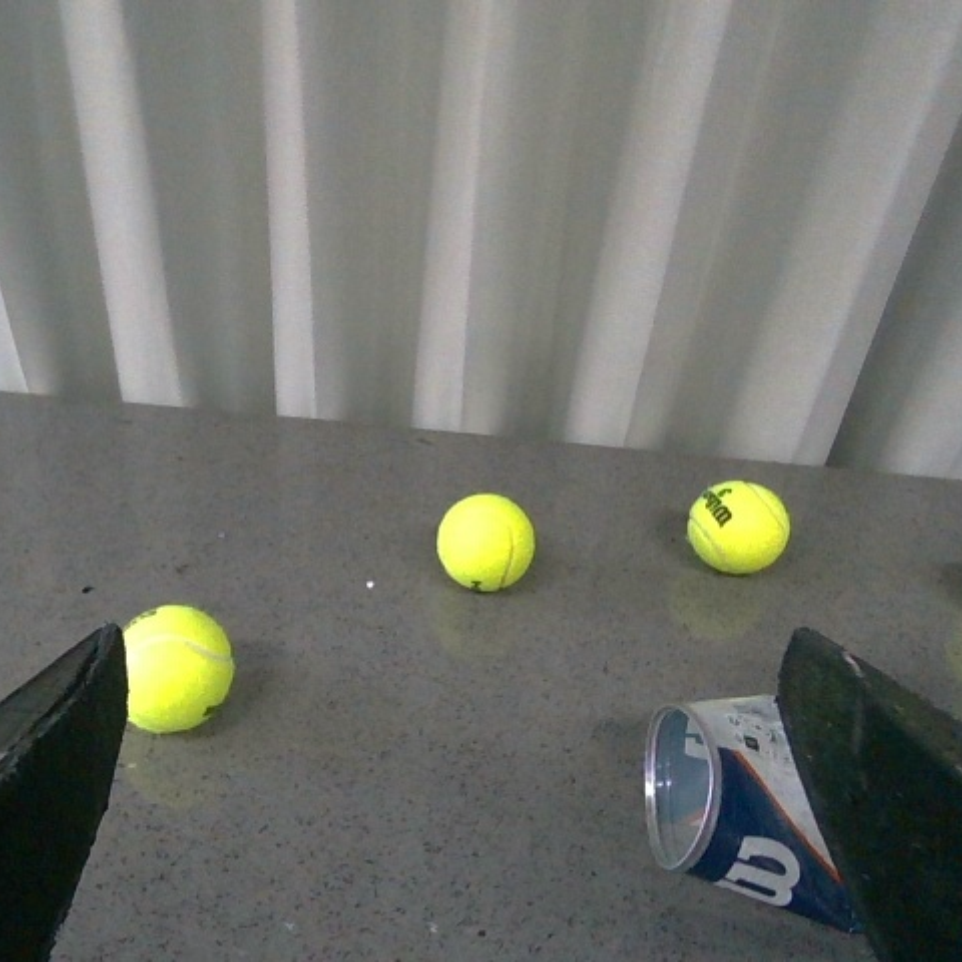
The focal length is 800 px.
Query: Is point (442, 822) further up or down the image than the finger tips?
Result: Down.
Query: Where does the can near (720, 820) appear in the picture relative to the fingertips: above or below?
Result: Below.
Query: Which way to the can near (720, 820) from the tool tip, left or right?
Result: Right.
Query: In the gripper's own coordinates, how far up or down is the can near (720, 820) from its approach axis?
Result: Down by 20.1 cm.
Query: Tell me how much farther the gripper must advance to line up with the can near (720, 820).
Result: 13.1 cm.
